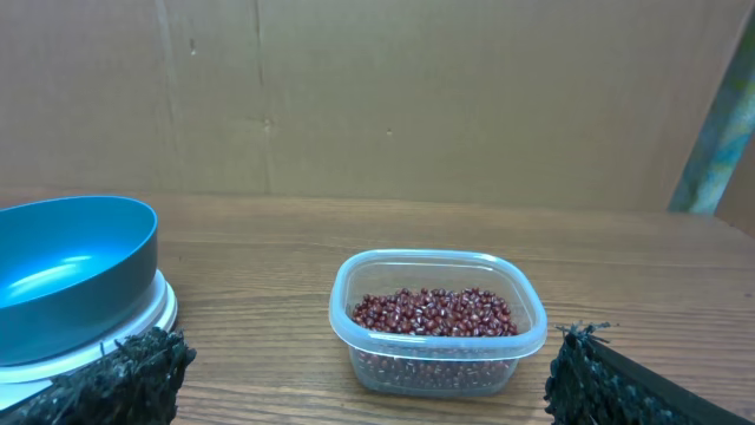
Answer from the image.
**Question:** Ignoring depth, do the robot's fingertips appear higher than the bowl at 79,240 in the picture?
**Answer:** no

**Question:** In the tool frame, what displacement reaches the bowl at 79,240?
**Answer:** left 28.5 cm / down 10.6 cm / forward 24.6 cm

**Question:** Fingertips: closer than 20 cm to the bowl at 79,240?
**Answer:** no

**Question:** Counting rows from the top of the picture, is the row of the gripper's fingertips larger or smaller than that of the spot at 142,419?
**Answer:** smaller

